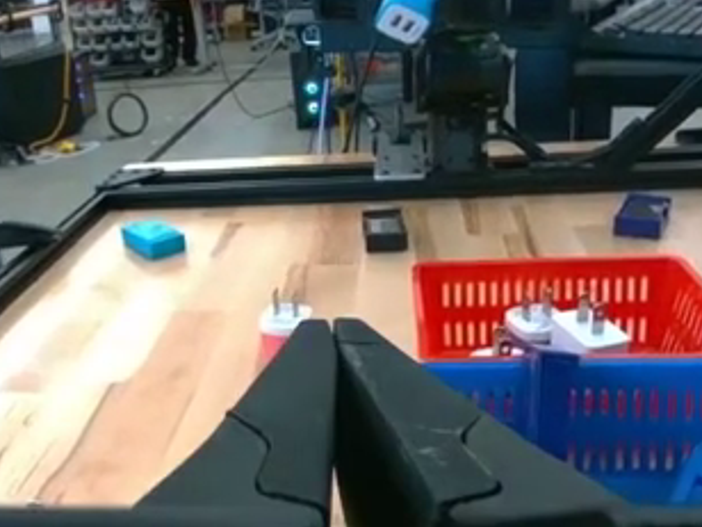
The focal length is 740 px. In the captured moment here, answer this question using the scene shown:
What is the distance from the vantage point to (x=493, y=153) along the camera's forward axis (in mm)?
805

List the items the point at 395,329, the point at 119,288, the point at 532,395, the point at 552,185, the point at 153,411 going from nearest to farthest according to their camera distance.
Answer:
the point at 532,395
the point at 153,411
the point at 395,329
the point at 119,288
the point at 552,185

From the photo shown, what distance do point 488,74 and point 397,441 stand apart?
65.2 centimetres

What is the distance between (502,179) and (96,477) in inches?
19.05

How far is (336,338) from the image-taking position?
9.8 centimetres

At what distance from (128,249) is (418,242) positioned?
0.26 metres

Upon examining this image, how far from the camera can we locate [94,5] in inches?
179.38

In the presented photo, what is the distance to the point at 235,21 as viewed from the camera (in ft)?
16.16

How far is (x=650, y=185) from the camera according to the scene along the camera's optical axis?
71.7 centimetres

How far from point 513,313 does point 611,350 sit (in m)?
0.06

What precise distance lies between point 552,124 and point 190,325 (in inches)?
27.40

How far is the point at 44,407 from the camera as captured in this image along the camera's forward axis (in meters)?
0.43

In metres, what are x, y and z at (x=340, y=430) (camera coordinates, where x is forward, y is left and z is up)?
(0.089, 0.002, -0.019)

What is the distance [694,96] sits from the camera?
2.307 ft

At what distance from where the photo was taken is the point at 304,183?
0.75m

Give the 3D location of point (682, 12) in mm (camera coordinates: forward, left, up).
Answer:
(1080, -465, 356)

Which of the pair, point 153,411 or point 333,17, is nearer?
point 153,411

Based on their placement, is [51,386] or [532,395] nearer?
[532,395]

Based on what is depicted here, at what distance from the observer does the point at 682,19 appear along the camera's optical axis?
3.351ft

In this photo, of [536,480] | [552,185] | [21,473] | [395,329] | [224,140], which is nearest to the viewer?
[536,480]

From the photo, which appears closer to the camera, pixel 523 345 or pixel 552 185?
pixel 523 345

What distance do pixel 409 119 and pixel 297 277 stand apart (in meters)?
0.25

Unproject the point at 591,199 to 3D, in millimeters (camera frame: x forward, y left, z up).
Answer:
(704, -218, 60)
